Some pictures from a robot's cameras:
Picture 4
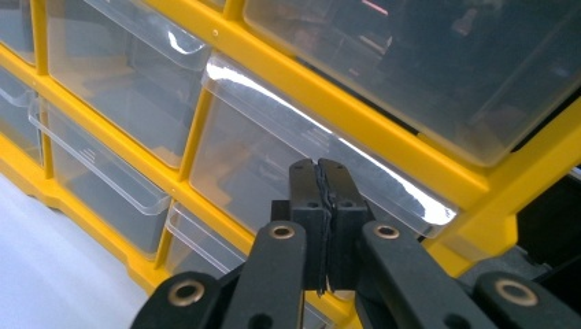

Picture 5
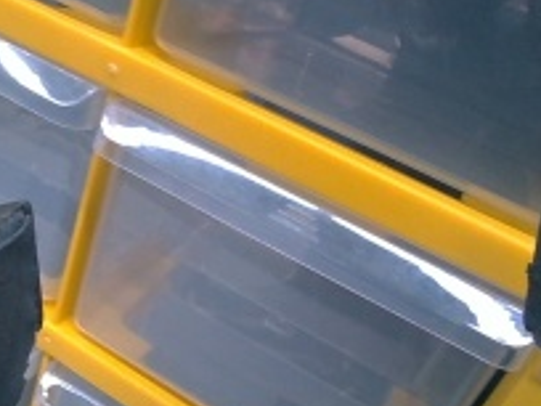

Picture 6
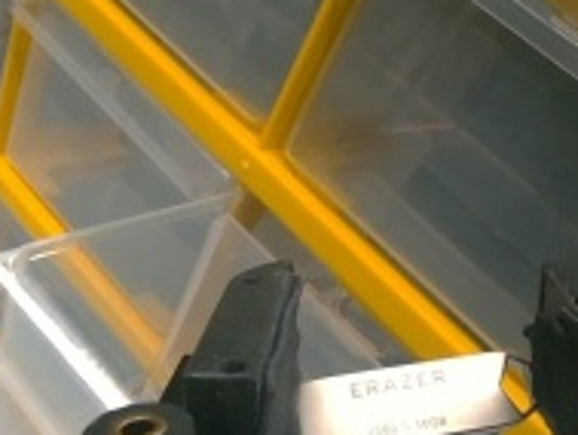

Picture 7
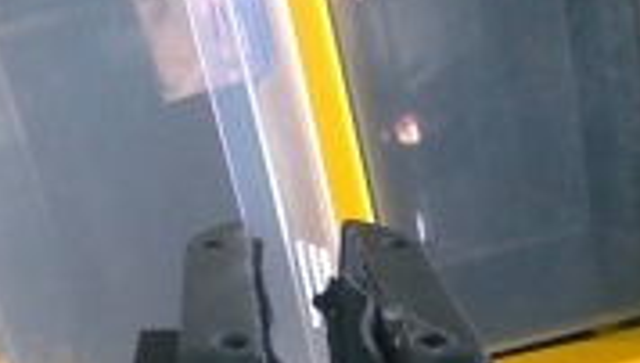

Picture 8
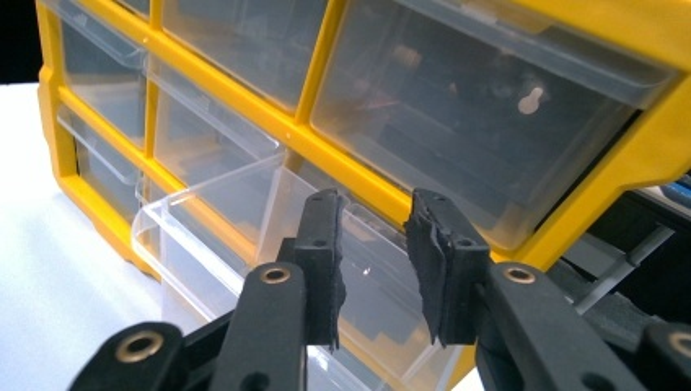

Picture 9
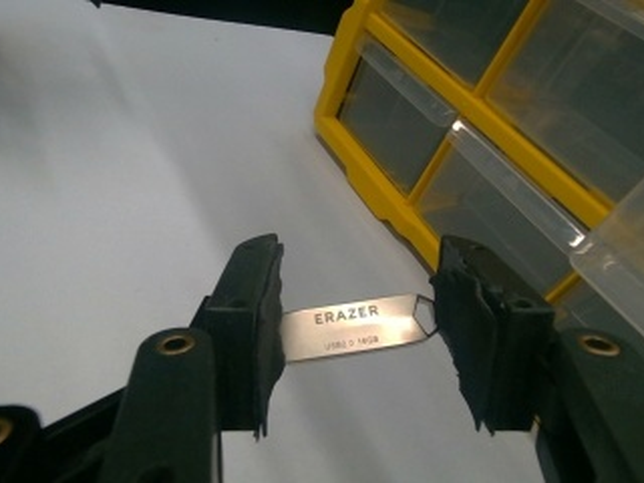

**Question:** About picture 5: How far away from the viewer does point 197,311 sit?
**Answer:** 165 mm

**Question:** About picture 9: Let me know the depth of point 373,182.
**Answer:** 357 mm

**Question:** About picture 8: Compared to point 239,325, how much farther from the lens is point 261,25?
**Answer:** 119 mm

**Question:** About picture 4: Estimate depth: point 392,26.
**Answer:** 100 mm

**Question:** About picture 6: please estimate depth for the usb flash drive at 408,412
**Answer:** 83 mm

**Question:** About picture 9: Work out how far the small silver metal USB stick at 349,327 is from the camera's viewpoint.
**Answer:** 86 mm

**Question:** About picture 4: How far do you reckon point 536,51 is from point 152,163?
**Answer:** 181 mm

